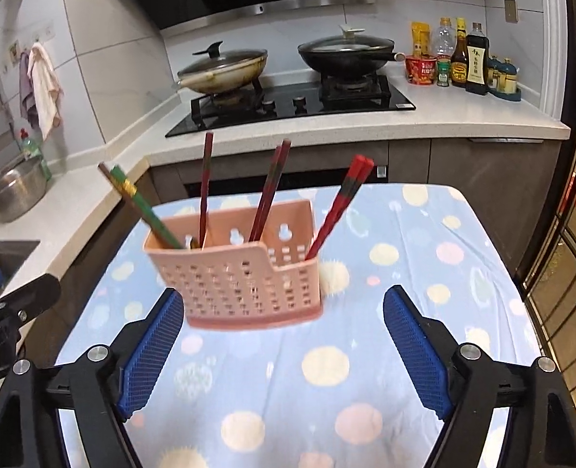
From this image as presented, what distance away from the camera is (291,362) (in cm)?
32.8

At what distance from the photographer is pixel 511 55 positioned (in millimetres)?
753

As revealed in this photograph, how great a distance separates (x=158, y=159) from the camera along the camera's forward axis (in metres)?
0.772

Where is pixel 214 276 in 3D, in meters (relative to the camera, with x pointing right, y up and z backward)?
(-0.078, -0.046, -0.313)

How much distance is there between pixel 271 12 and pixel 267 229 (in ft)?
3.352

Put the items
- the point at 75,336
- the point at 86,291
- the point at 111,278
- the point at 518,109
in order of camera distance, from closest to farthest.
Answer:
the point at 75,336
the point at 111,278
the point at 86,291
the point at 518,109

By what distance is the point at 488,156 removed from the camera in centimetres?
68.7

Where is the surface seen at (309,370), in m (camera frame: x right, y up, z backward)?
(0.025, -0.157, -0.316)

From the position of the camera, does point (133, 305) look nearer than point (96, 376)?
No

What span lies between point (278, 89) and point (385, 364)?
104.5 centimetres

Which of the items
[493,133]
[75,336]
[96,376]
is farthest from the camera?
[493,133]

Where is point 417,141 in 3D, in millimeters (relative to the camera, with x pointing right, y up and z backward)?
(336, 235, -694)

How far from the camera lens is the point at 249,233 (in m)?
0.348

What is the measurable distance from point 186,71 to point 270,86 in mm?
410

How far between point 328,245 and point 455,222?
0.229 metres

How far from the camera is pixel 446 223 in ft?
1.515

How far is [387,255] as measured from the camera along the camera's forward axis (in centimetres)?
43.4

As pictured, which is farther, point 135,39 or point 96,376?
point 135,39

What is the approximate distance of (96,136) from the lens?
0.742 metres

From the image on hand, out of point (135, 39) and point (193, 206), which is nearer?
point (193, 206)

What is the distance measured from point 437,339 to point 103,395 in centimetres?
9.5

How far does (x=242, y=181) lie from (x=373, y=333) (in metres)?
0.596

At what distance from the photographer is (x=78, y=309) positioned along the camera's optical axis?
0.508 meters
